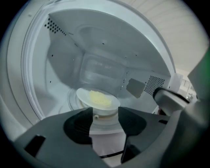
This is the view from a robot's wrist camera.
Tell me the distance from the viewpoint to the point at (78, 67). I need it in cm. Digits only. -> 22.6
Tell me the distance from the viewpoint to the point at (129, 74). I need it in cm. Digits only. -> 27.8
Tell me the distance from the viewpoint to the point at (112, 89). I need it in cm. Digits only. -> 35.1
Tell me the distance from the viewpoint to the point at (108, 64). I need it in cm. Digits only. -> 27.8
Tell me the distance from the viewpoint to the point at (151, 85). I need it in cm. Digits only. -> 14.9
Tell me the distance from the viewpoint to the point at (132, 73). I need it in cm. Digits only. -> 26.1
